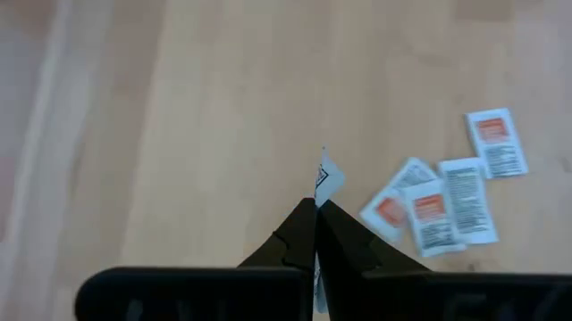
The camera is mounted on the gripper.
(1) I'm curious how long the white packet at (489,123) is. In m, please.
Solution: around 0.053 metres
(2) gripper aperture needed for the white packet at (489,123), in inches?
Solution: Looks like 1.4 inches.
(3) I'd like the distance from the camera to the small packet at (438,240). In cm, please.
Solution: The camera is 21.4 centimetres from the small packet at (438,240).
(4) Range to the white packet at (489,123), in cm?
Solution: Maybe 22.4 centimetres.
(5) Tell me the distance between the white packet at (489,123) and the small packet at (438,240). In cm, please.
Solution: It's about 10.0 centimetres.
